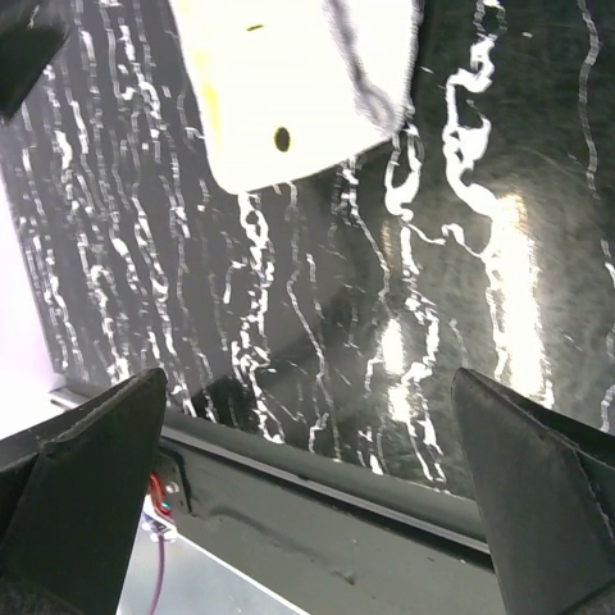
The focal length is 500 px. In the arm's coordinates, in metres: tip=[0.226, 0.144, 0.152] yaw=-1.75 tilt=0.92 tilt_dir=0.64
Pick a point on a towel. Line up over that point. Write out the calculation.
Towel: pixel (301, 82)
Going straight down, the gripper lands at: (509, 290)
Offset right in the picture ≈ -0.119 m
Offset up in the picture ≈ 0.103 m
Picture right, in the arm's axes = (cos(yaw), sin(yaw)) = (cos(-1.75), sin(-1.75)) = (-0.178, -0.984)
Picture up, in the arm's axes = (-sin(yaw), cos(yaw)) = (0.984, -0.178)
Move = offset right × picture right + offset up × picture up = -0.119 × (-0.178, -0.984) + 0.103 × (0.984, -0.178) = (0.123, 0.099) m
Target = tip + move = (0.226, 0.144) + (0.123, 0.099) = (0.349, 0.243) m
Distance to move = √(0.123² + 0.099²) = 0.158 m
Already lined up (within 0.02 m)? 0.158 ≥ 0.02, so no
